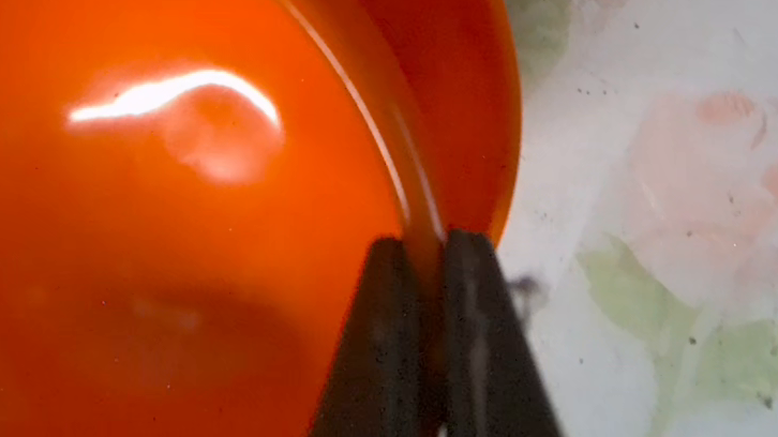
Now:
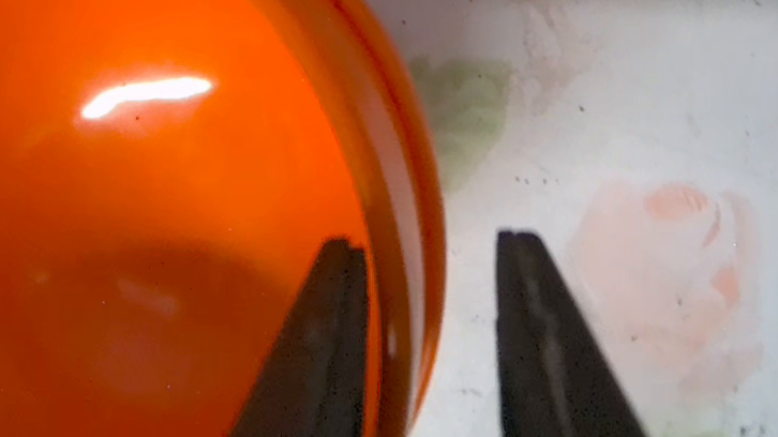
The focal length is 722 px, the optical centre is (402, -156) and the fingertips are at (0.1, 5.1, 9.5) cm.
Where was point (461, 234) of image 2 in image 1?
[534, 141]
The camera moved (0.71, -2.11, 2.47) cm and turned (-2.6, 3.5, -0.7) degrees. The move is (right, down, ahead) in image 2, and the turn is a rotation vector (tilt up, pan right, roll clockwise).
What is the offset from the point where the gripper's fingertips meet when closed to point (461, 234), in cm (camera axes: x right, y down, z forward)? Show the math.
Same point in image 1: (534, 141)
Lens distortion: small
Without the rotation = (534, 141) rotated by (2.6, -3.5, 0.7) degrees = (484, 102)
Shift in y = 102 - 234 = -132 px
Pixels from centre = 102 - (-156) = 258 px
Depth = (focal length · move down - pixels from centre · move ahead) / shift = (722 · (-2.11) - 258 · 2.47) / (-132) = (-1523.42 - 637.26) / (-132) = -2160.68 / (-132) = 16.4 cm
Right of the camera ≈ 1.3 cm
Down from the camera ≈ 8.2 cm
Offset = (right, down, depth) - fingertips = (1.3, 8.2, 16.4) - (0.1, 5.1, 9.5) = (1.2, 3.1, 6.9) cm
Between the fingers? no
